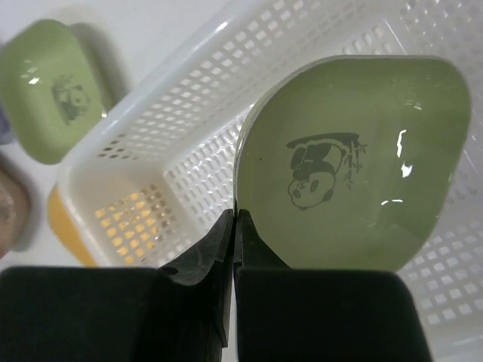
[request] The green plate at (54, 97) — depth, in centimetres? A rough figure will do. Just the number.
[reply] 37
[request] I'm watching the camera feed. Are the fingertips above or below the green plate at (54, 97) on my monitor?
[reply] below
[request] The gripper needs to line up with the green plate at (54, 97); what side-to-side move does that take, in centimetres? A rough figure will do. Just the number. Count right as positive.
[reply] -24
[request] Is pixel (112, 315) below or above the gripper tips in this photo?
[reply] below
